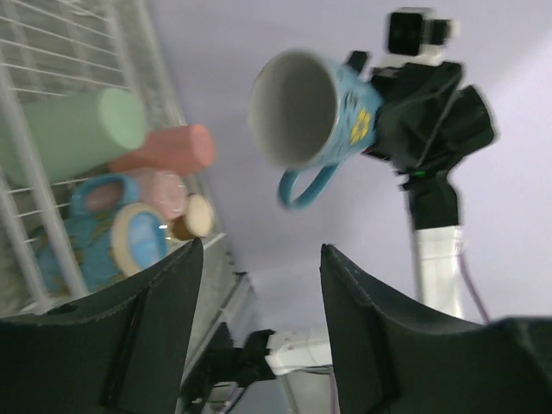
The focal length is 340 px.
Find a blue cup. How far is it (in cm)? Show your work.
Position in the image: (313, 109)
Edges: (265, 156), (354, 71)
Size in the image = sqrt((354 - 265)^2 + (156 - 71)^2) = 123 px
Actual size ≈ 8.4 cm
Distance from the camera = focal length * actual size / size in the image = 340 * 8.4 / 123 = 23.2 cm
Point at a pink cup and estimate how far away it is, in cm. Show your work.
Position in the image: (183, 150)
Edges: (109, 164), (215, 145)
Size in the image = sqrt((215 - 109)^2 + (164 - 145)^2) = 108 px
Actual size ≈ 14.5 cm
Distance from the camera = focal length * actual size / size in the image = 340 * 14.5 / 108 = 45.6 cm
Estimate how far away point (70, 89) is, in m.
0.48
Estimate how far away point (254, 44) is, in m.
0.73
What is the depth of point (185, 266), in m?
0.12
